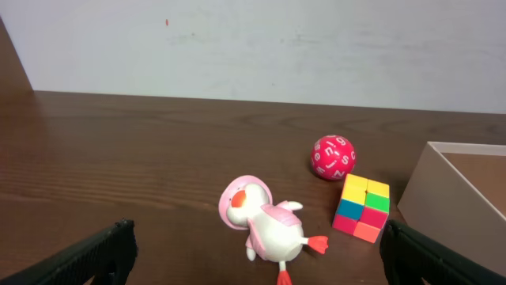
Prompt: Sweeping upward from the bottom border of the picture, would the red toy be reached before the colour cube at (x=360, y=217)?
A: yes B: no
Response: B

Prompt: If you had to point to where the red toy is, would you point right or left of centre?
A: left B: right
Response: B

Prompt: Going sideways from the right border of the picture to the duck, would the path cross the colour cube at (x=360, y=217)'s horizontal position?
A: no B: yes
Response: B

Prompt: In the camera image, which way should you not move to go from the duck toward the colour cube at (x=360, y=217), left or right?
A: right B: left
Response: B

